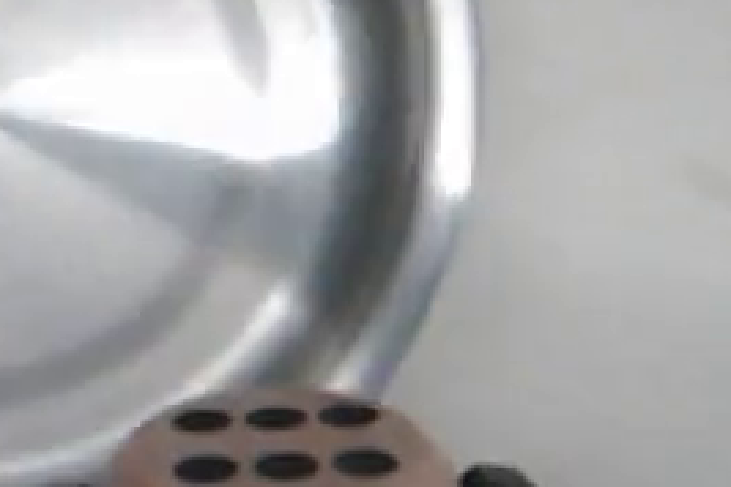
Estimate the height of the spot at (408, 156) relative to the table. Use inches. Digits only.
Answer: 1.5
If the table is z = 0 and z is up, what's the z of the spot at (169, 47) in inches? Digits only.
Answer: 0.0
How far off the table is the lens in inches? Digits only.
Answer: 10.0
